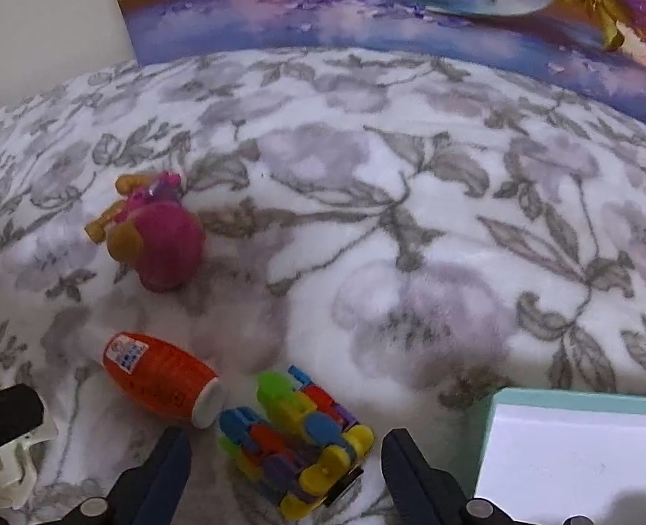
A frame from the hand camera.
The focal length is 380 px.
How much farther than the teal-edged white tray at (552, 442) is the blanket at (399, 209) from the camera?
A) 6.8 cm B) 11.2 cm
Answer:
A
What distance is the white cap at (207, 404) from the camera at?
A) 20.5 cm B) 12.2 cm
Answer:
B
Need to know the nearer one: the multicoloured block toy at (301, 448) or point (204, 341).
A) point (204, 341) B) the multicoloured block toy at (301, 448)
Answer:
B
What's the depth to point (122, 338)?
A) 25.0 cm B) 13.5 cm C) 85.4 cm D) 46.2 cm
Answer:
B
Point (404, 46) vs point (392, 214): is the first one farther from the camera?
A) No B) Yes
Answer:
B
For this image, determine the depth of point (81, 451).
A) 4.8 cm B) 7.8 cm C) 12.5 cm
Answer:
C
